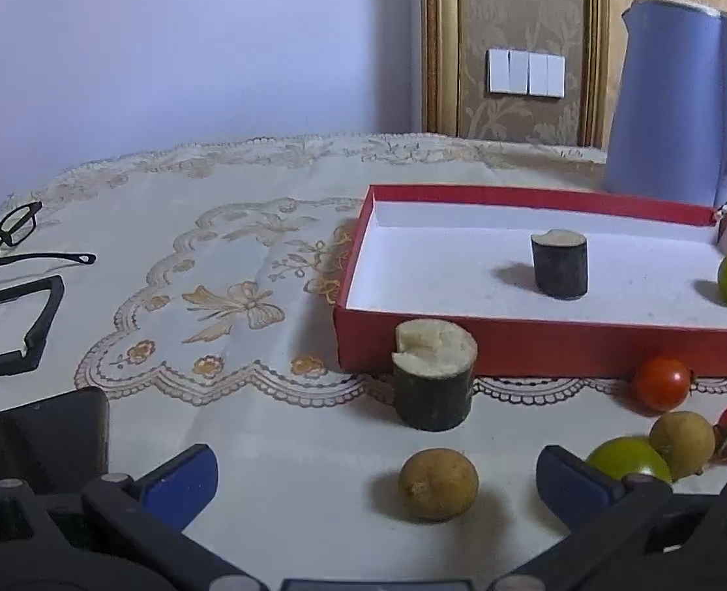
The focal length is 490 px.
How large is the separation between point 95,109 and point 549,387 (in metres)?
1.032

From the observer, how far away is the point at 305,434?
18.9 centimetres

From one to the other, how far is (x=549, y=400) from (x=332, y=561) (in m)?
0.119

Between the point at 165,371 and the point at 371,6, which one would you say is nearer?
the point at 165,371

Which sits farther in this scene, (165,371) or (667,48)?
(667,48)

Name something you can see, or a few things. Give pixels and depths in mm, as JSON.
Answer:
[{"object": "red box", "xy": [587, 346], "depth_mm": 200}, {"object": "brown longan", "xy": [437, 484], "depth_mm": 145}, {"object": "blue kettle", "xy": [684, 107], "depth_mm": 372}, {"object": "dark phone", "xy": [40, 447], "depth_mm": 169}, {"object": "dark cane stump", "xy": [559, 265], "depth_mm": 265}, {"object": "green fruit", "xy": [630, 459], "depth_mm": 133}]

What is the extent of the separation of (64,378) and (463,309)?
22.5cm

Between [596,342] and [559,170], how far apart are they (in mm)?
403

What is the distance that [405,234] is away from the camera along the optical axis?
0.361 meters

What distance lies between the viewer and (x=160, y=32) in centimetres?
82.3

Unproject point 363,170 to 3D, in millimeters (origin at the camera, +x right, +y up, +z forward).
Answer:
(-1, 137, 522)

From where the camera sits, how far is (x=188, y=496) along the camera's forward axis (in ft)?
0.367

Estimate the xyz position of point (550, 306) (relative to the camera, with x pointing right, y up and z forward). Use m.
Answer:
(0.108, -0.006, 0.268)

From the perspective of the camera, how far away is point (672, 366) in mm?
185

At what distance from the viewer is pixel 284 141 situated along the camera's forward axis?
2.234 feet

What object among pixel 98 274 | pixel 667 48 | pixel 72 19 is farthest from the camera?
pixel 72 19

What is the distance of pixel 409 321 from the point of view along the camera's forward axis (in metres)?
0.200

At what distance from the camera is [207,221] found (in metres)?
0.412
